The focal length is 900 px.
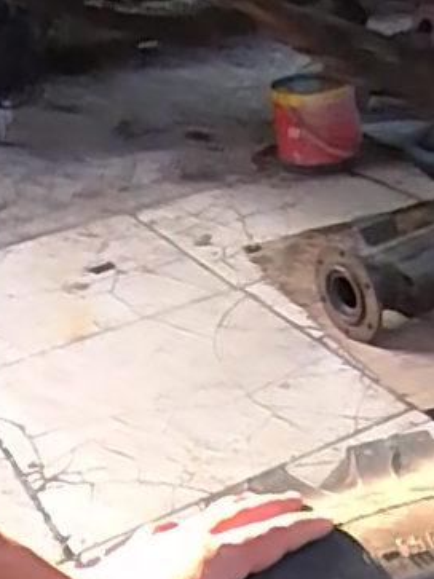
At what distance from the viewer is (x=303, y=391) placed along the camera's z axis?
1.032 metres

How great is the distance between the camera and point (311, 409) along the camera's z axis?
0.995 meters

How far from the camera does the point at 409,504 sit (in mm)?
501

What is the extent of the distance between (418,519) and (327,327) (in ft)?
2.214

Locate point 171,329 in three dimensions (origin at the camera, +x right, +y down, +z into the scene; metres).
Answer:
(-0.061, 0.054, 1.208)

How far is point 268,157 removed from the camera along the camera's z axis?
1.767 meters

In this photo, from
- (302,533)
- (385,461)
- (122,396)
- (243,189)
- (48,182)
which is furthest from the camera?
(48,182)

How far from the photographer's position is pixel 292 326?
3.848ft

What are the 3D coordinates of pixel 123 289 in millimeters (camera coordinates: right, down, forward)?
(-137, 1, 1339)

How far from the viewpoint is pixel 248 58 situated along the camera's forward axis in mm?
2716

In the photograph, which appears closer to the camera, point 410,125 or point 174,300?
point 174,300

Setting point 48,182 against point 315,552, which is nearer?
point 315,552

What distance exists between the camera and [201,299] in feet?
4.155

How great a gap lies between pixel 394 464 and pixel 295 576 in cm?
12.6

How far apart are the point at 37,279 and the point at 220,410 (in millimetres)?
512

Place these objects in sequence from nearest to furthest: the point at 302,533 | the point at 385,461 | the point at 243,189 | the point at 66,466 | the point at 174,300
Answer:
1. the point at 302,533
2. the point at 385,461
3. the point at 66,466
4. the point at 174,300
5. the point at 243,189

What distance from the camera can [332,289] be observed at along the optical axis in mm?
1112

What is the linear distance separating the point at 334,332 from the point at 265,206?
0.473 m

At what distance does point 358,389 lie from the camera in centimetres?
102.3

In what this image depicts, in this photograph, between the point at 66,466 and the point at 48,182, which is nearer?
the point at 66,466

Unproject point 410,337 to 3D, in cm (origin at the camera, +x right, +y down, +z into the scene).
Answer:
(24.2, 6.0, 110.8)

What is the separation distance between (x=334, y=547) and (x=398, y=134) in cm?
140.6

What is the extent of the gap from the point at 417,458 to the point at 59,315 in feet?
2.681
